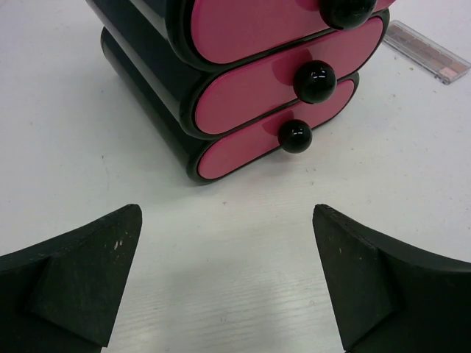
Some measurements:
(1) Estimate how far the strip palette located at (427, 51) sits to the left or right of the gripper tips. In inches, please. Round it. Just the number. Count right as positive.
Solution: 11
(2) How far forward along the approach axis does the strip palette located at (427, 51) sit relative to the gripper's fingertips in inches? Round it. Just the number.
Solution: 12
